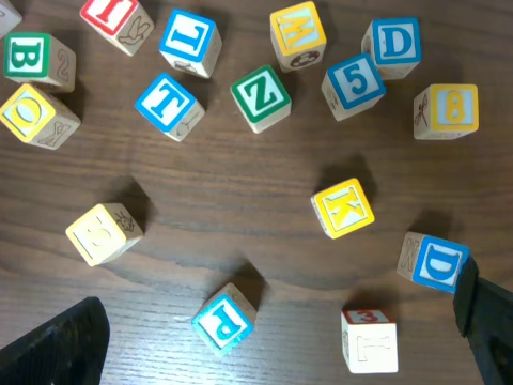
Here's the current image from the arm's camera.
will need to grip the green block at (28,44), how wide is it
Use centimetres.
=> approx. 3.0cm
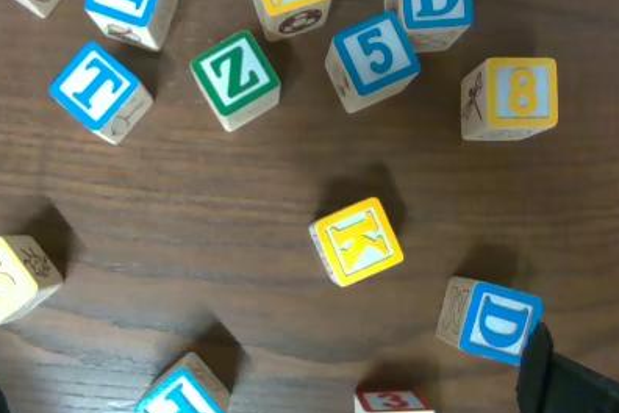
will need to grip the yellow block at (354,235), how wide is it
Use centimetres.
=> approx. 3.2cm
